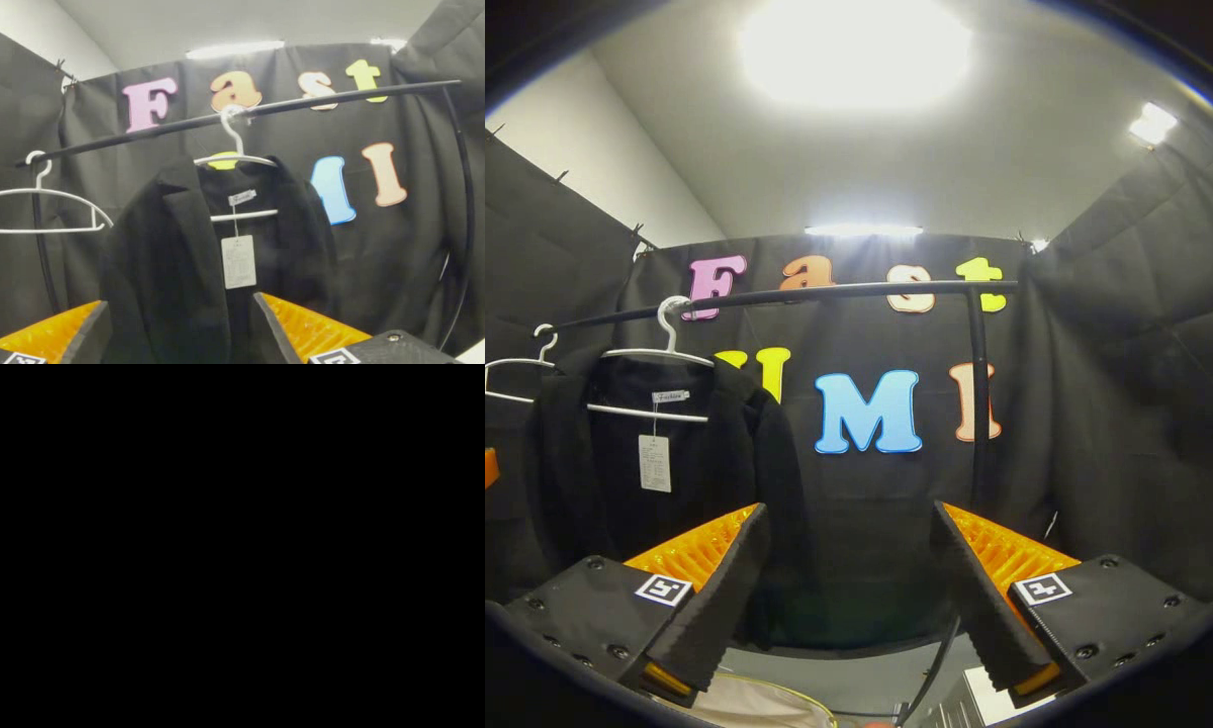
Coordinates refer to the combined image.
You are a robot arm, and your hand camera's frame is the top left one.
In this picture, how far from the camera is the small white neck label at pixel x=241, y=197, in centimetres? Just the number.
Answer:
49.8
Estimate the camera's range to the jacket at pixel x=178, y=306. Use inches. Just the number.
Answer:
13.0
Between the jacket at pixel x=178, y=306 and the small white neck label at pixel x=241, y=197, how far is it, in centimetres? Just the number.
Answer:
24.2
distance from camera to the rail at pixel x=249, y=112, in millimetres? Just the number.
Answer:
490
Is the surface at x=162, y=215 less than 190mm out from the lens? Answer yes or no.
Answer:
no
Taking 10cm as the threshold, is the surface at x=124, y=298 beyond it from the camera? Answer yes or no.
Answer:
yes
